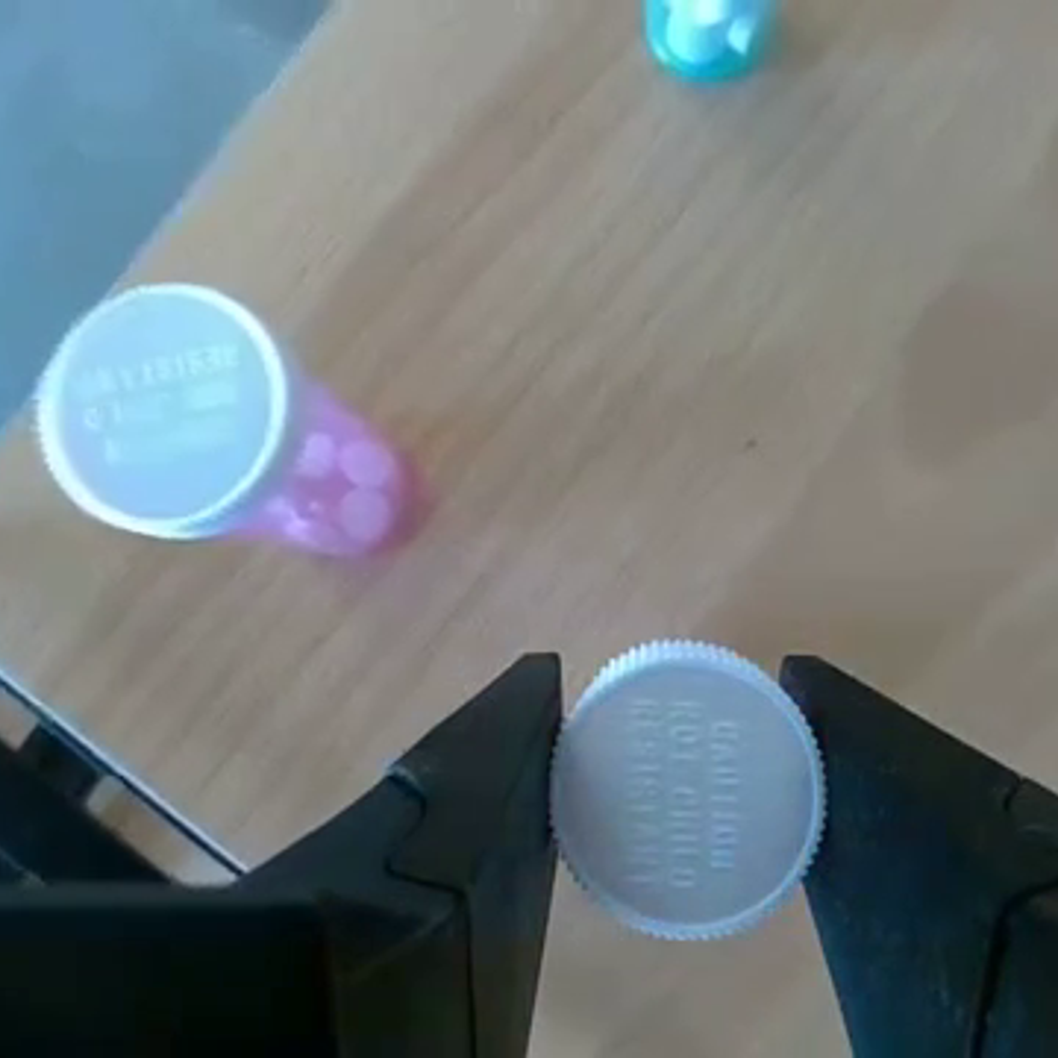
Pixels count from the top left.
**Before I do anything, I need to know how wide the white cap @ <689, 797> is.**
about 2.6 centimetres

